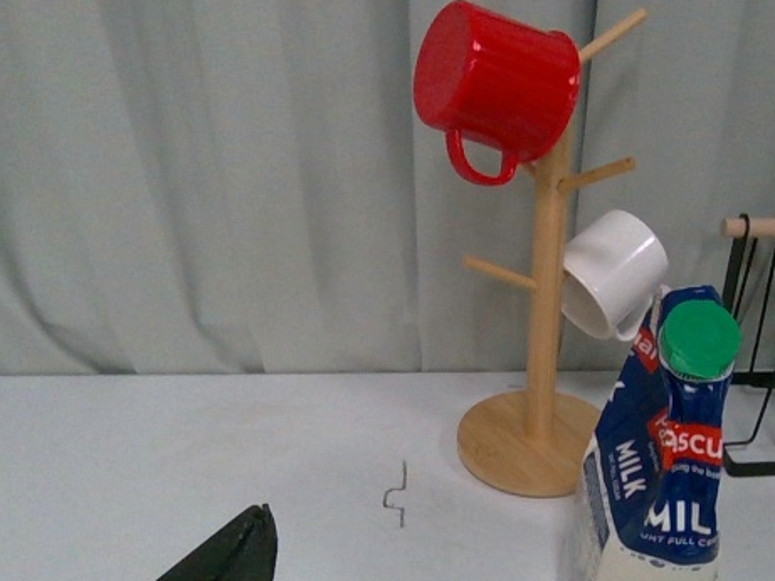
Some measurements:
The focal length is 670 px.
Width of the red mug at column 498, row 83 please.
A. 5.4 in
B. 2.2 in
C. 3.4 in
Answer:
C.
